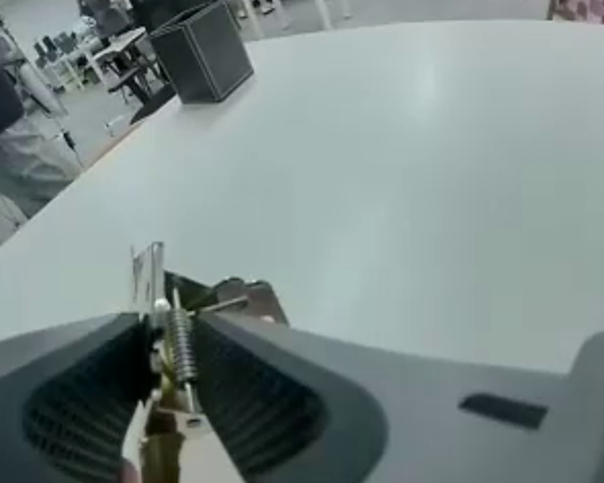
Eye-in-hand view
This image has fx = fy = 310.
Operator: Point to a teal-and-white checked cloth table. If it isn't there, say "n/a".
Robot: n/a
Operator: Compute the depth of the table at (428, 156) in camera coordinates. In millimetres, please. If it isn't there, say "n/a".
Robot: about 246 millimeters
